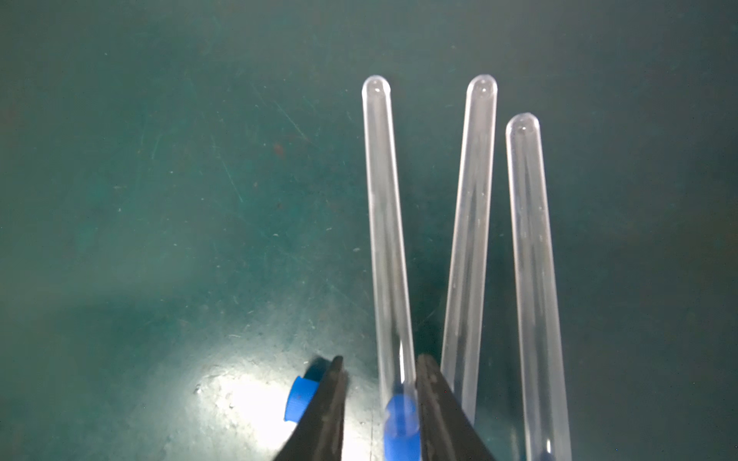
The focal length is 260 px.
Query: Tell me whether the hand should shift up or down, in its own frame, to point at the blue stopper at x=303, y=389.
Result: down
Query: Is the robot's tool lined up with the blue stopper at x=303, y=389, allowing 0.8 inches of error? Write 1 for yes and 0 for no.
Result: 0
